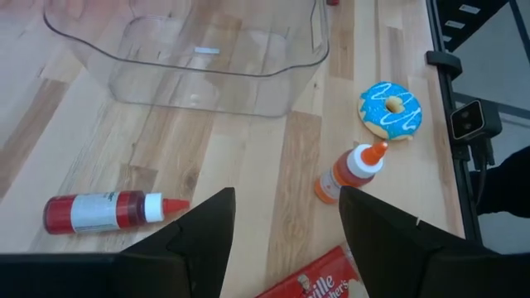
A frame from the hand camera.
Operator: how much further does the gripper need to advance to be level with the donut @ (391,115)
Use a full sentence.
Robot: Along where the gripper points, the separation between its tips and the donut @ (391,115) is 0.239 m.
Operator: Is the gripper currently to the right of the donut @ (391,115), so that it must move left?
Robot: Nope
